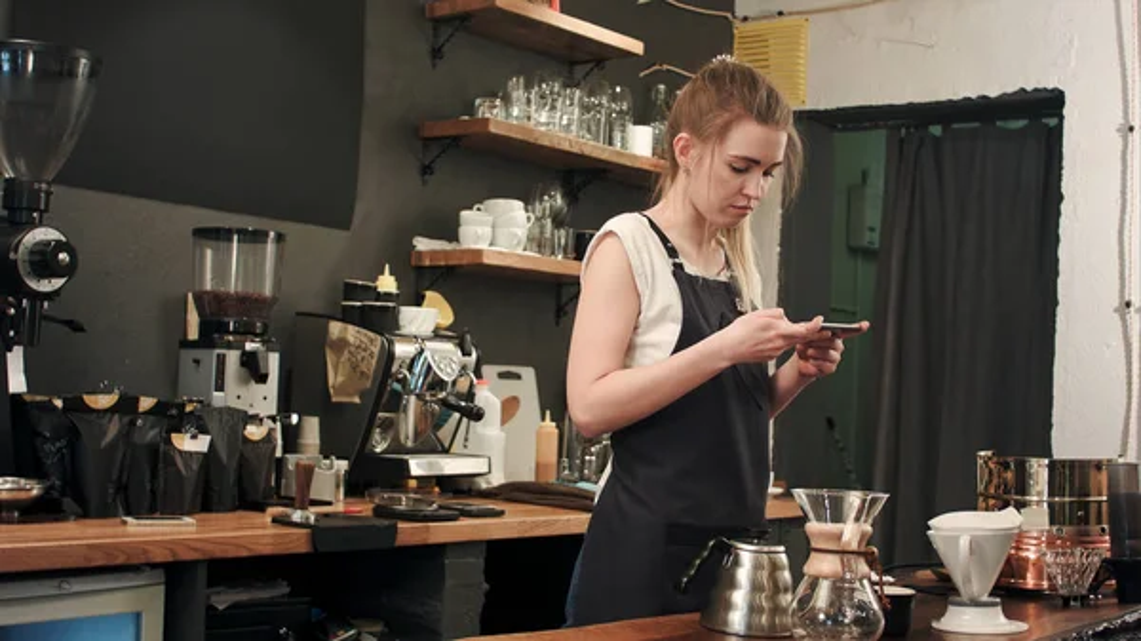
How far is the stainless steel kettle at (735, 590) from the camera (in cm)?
188.0
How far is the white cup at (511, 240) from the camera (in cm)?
435.2
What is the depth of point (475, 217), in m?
4.31
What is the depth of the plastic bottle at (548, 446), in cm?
444.5
